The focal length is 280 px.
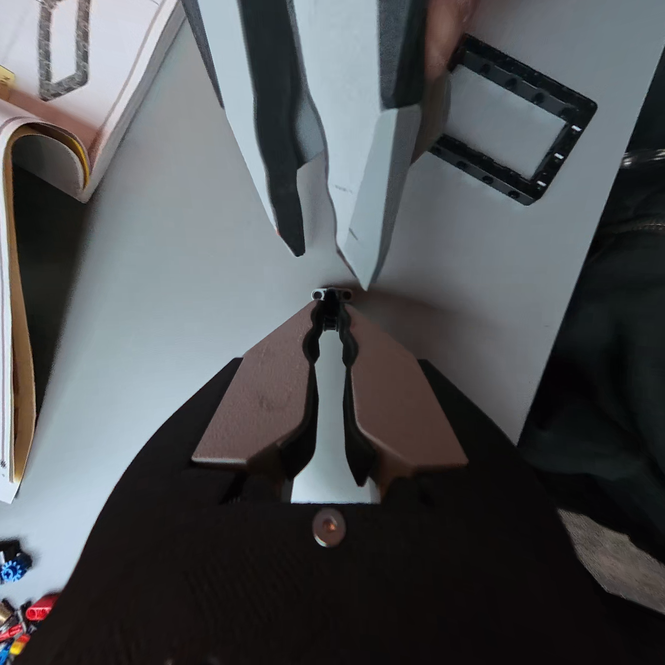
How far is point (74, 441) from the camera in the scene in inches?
6.96

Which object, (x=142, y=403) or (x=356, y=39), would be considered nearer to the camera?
(x=356, y=39)

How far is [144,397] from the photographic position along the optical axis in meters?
0.173

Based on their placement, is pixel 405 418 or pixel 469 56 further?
pixel 469 56

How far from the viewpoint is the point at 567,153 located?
0.145 m

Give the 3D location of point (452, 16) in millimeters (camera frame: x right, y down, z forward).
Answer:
(34, -90, 79)

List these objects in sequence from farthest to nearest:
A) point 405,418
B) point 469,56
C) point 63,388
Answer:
point 63,388
point 469,56
point 405,418

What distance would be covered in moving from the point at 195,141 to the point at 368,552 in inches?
8.27

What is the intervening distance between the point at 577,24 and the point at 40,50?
301 mm

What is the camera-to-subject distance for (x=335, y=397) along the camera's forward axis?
0.541ft

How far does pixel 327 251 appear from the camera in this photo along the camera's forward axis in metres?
0.163

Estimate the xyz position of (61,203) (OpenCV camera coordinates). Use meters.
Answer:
(-0.166, -0.079, 0.171)

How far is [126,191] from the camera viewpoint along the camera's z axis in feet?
0.554

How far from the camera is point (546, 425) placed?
0.483 ft

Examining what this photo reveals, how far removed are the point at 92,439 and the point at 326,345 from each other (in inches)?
6.28

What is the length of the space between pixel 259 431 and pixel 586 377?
0.637ft

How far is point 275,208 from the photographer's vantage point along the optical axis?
12.3 centimetres

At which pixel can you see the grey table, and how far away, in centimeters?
[162,269], 16.9 centimeters
